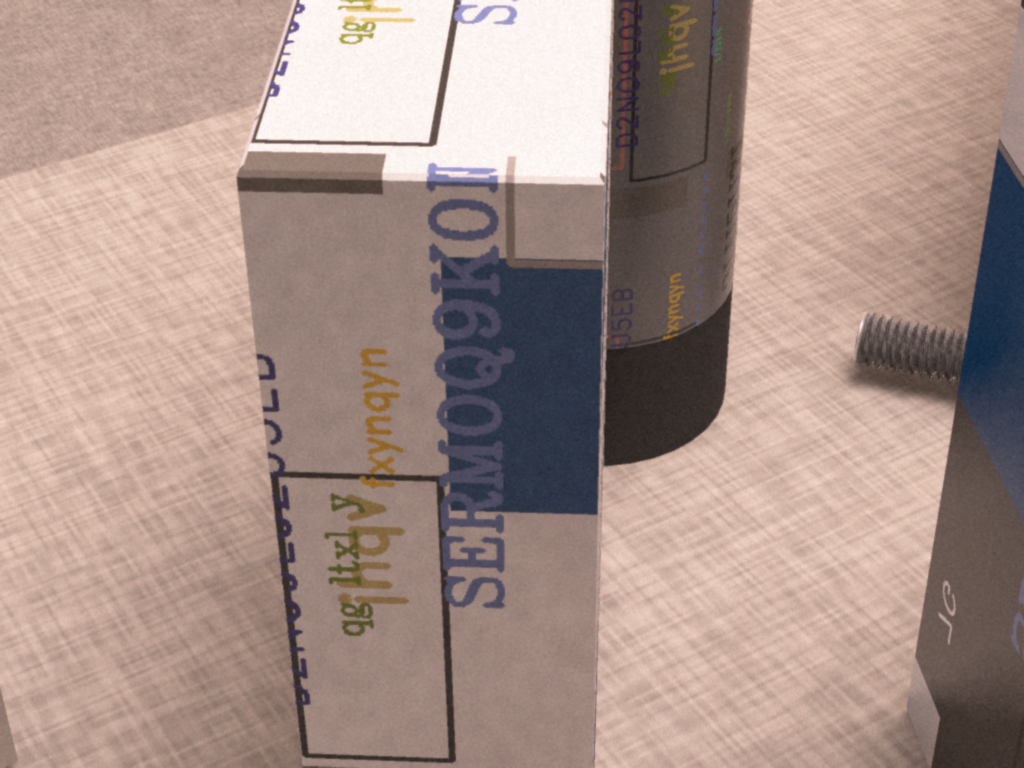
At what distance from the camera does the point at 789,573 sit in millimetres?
498

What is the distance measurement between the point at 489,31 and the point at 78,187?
1.194 ft

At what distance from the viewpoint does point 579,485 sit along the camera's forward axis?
1.034ft

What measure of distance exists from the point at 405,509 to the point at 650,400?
210mm

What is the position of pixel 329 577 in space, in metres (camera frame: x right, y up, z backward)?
(-0.031, -0.033, -0.331)

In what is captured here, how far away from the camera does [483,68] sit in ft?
1.007

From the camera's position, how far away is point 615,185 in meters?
0.478

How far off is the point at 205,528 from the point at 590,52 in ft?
0.793

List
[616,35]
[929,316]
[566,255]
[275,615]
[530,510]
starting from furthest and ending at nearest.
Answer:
[929,316] → [275,615] → [616,35] → [530,510] → [566,255]

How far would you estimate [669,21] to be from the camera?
0.454 metres

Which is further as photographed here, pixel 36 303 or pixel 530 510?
pixel 36 303

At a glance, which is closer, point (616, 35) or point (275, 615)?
point (616, 35)

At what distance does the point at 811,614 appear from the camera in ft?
1.594

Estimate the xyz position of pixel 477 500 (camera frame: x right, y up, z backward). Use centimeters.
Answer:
(-0.6, -1.9, -31.8)

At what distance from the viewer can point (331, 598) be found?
0.334 meters

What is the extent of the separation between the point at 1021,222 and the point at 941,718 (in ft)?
0.421

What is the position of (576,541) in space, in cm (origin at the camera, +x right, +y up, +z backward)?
(1.1, -2.6, -32.2)

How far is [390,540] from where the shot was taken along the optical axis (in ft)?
1.065

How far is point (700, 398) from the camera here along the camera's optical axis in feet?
1.754

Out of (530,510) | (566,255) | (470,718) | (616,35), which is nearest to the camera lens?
(566,255)

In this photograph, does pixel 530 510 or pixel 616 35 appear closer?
pixel 530 510

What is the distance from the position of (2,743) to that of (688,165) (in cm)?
21.4
